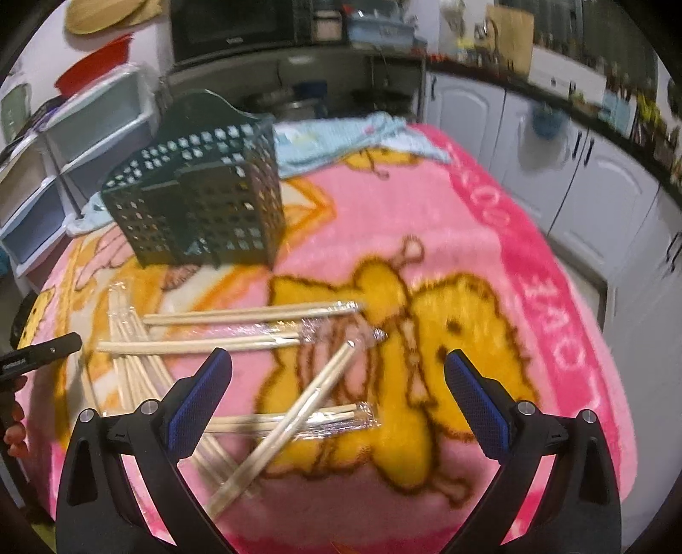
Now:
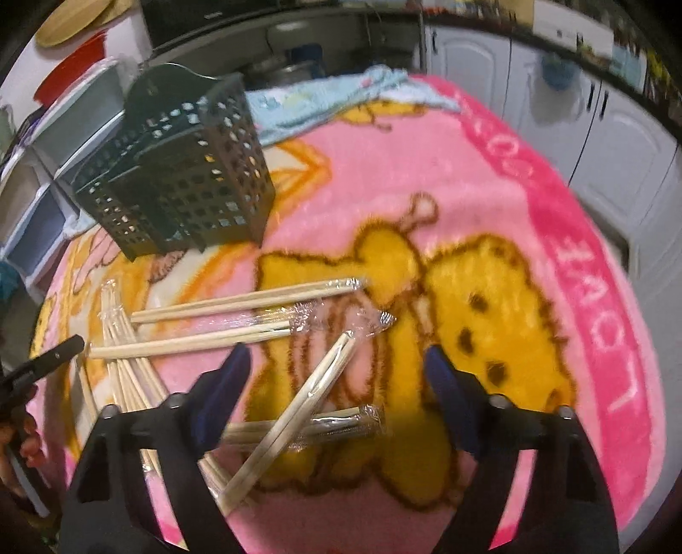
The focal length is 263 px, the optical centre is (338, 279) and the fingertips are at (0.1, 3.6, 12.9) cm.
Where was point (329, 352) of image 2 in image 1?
[332, 359]
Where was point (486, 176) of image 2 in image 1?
[467, 223]
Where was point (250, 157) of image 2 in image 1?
[272, 191]
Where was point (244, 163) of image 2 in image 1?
[268, 195]
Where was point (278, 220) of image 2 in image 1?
[289, 249]
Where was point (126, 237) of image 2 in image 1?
[143, 244]
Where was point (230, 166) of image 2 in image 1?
[258, 197]
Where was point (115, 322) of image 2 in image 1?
[126, 321]
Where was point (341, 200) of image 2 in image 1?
[343, 237]
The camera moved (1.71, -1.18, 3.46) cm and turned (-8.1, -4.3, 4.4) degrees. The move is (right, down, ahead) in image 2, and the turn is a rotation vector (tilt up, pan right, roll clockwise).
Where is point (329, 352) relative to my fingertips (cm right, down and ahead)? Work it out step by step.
Match in image 1: (332, 359)
Lens distortion: small
Corrected for the turn = (332, 359) rotated by (8.1, 4.3, -4.4) degrees = (356, 319)
Disparity in y = 319 - 352 = -33 px
Pixels from centre = 319 - 279 = 40 px
Depth = (focal length × move down - pixels from centre × move ahead) / disparity = (263 × (-1.18) - 40 × 3.46) / (-33) = (-310.34 - 138.4) / (-33) = -448.74 / (-33) = 13.6 cm
Right of the camera = (x - centre x) × depth / focal length = (329 - 338) × 13.6 / 263 = -0.5 cm
Down from the camera = (y - centre y) × depth / focal length = (352 - 279) × 13.6 / 263 = 3.8 cm
From the fingertips = (right, down, depth) - fingertips = (-0.5, 3.8, 13.6) - (0.1, 3.6, 12.9) = (-0.6, 0.2, 0.7) cm
Would the fingertips close on that exact spot? maybe
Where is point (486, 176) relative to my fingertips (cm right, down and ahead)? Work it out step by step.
Match in image 1: (467, 223)
Lens distortion: too large to triangulate
Depth by eye ≈ 21.3 cm
Right of the camera ≈ 14.5 cm
Down from the camera ≈ -10.2 cm
From the fingertips = (right, down, depth) - fingertips = (14.5, -10.2, 21.3) - (0.1, 3.6, 12.9) = (14.4, -13.8, 8.4) cm
Would the fingertips close on that exact spot? no
